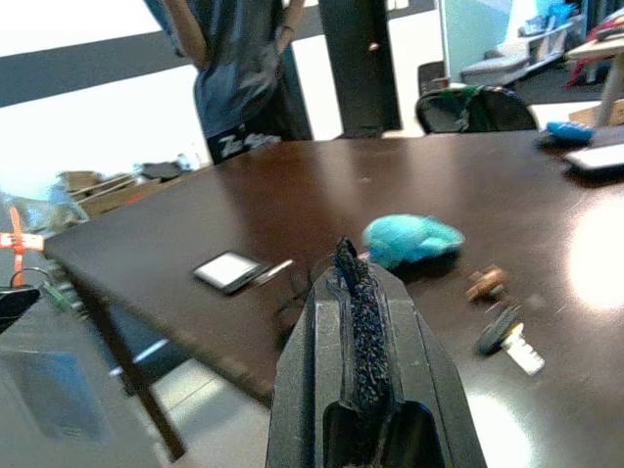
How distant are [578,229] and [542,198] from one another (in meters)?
0.092

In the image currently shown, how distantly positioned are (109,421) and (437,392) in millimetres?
1034

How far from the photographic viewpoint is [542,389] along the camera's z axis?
255 millimetres

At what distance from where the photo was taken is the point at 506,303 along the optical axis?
0.336 m

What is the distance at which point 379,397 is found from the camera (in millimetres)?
68

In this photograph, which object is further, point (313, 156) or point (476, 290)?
point (313, 156)

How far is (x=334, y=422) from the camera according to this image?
66mm

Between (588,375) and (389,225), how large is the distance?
0.709 ft

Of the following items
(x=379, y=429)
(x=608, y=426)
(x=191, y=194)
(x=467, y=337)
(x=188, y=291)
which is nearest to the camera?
(x=379, y=429)

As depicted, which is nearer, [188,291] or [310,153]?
[188,291]

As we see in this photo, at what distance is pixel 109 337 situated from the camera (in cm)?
86.9

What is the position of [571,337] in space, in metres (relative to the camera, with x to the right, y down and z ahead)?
(0.187, 0.075, 0.285)

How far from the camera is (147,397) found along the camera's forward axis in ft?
3.267

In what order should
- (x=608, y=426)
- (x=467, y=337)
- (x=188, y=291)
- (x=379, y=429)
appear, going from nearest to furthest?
(x=379, y=429) → (x=608, y=426) → (x=467, y=337) → (x=188, y=291)

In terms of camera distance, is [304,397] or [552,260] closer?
[304,397]

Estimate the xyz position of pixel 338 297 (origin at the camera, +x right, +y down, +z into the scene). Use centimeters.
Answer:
(0.6, 1.4, 8.9)

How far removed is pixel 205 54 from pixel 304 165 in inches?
23.71

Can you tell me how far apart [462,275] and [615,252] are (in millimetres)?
134

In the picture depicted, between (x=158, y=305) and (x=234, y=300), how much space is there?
0.106 m

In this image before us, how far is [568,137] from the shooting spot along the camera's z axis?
0.621 m

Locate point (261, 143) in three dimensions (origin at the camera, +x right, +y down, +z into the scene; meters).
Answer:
(-0.186, -0.327, 1.417)

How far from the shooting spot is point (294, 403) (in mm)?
69

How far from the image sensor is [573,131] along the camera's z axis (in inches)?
24.23
